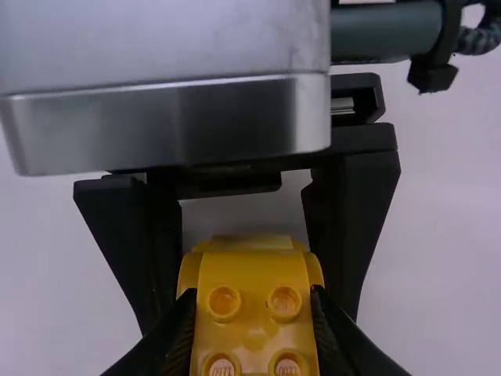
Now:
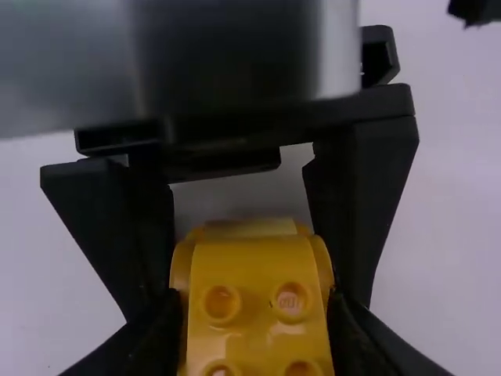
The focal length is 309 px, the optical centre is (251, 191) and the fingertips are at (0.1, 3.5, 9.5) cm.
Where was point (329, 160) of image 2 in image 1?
[323, 185]
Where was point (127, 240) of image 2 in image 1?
[141, 249]
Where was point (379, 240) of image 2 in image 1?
[366, 256]
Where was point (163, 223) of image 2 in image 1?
[174, 233]
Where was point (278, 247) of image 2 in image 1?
[275, 260]
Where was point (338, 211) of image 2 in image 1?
[329, 229]
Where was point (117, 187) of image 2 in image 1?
[135, 202]
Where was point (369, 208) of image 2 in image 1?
[355, 228]
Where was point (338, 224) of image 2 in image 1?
[329, 241]
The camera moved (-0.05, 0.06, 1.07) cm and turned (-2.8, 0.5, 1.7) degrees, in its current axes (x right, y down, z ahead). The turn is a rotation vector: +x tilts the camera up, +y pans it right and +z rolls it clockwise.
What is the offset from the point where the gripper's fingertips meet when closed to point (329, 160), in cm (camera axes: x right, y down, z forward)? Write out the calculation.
In image 1: (323, 185)
Lens distortion: small
With the camera's turn undone = (323, 185) rotated by (2.8, -0.5, -1.7) degrees = (320, 168)
Disparity in x = 320 − 329 = -9 px, too small to triangulate
Estimated depth ≈ 9.6 cm
Right of the camera = (x − centre x) × depth / focal length = (329 − 251) × 9.6 / 309 = 2.4 cm
Down from the camera = (y − centre y) × depth / focal length = (160 − 191) × 9.6 / 309 = -1.0 cm
From the fingertips = (right, down, depth) − fingertips = (2.4, -1.0, 9.6) − (0.1, 3.5, 9.5) = (2.3, -4.5, 0.1) cm
Is that point where the fingertips would close? no
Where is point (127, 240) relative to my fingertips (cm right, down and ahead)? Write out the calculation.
In image 1: (141, 249)
Lens distortion: small
With the camera's turn undone = (141, 249) rotated by (2.8, -0.5, -1.7) degrees = (140, 237)
Disparity in x = 140 − 127 = 13 px
Pixels from centre = 140 − 251 = -111 px
Depth = (focal length × move right − pixels from centre × move ahead) / disparity = (309 × (-0.05) − (-111) × 1.07) / 13 = (-15.45 − (-118.77)) / 13 = 103.32 / 13 = 7.9 cm
Right of the camera = (x − centre x) × depth / focal length = (127 − 251) × 7.9 / 309 = -3.2 cm
Down from the camera = (y − centre y) × depth / focal length = (240 − 191) × 7.9 / 309 = 1.3 cm
From the fingertips = (right, down, depth) − fingertips = (-3.2, 1.3, 7.9) − (0.1, 3.5, 9.5) = (-3.3, -2.2, -1.6) cm
Is that point where the fingertips would close? no
